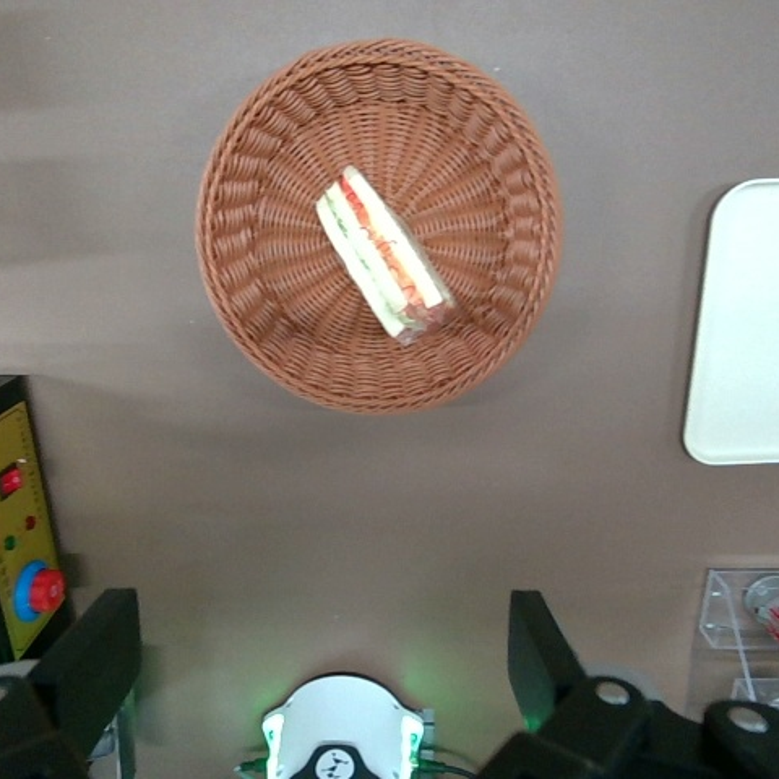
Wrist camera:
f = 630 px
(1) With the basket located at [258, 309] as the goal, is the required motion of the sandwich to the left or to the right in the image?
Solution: Left.
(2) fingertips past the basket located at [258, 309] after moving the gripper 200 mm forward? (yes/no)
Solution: No.
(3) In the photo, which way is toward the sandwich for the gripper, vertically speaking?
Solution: Up.
